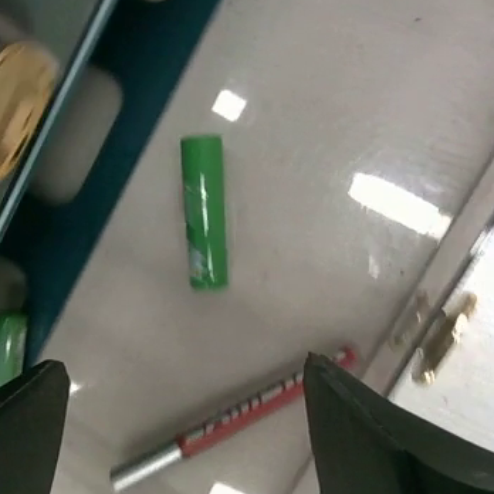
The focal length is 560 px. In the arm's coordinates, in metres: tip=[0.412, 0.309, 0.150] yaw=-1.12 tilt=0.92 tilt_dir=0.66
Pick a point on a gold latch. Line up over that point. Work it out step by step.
Gold latch: pixel (446, 335)
Spot straight below the gripper: (260, 344)
Gap right in the picture ≈ 0.081 m
Gap up in the picture ≈ 0.004 m
Picture right, in the arm's axes = (cos(yaw), sin(yaw)) = (cos(-1.12), sin(-1.12)) = (0.436, -0.900)
Picture up, in the arm's axes = (-sin(yaw), cos(yaw)) = (0.900, 0.436)
Move = gap right * picture right + gap up * picture up = 0.081 * (0.436, -0.900) + 0.004 * (0.900, 0.436) = (0.039, -0.071) m
New position = tip + move = (0.412, 0.309) + (0.039, -0.071) = (0.451, 0.238) m
Length of the move = sqrt(0.039^2 + (-0.071)^2) = 0.081 m
Lined up already (within 0.02 m)? 0.081 >= 0.02, so no
